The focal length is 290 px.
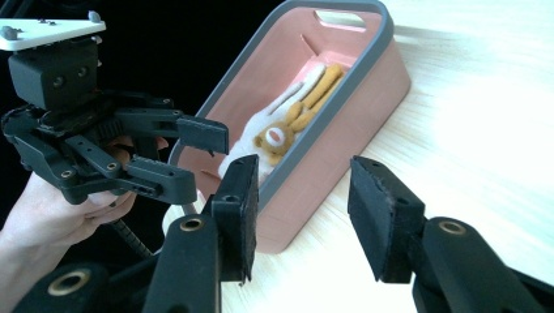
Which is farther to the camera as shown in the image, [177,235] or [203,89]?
[203,89]

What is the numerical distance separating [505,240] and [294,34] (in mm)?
320

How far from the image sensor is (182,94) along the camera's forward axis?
3.110ft

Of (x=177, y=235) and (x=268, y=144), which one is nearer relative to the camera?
(x=177, y=235)

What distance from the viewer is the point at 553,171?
0.625 ft

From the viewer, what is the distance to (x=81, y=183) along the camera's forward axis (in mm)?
164

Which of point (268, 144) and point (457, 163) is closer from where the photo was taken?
point (457, 163)

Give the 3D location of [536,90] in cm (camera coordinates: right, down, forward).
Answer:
(20.0, -5.1, 21.7)

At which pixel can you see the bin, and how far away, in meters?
(384,39), 0.227 meters

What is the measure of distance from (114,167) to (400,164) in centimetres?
23.1

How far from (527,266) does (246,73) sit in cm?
33.3

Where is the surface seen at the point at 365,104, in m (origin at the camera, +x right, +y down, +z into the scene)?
(0.080, -0.047, 0.256)

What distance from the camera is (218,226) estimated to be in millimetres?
70

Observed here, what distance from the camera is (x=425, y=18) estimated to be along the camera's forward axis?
31.6 cm

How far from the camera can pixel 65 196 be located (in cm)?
16.5

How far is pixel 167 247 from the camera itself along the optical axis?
0.197 ft

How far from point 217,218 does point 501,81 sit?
0.898 feet

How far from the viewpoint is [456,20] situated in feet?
0.95
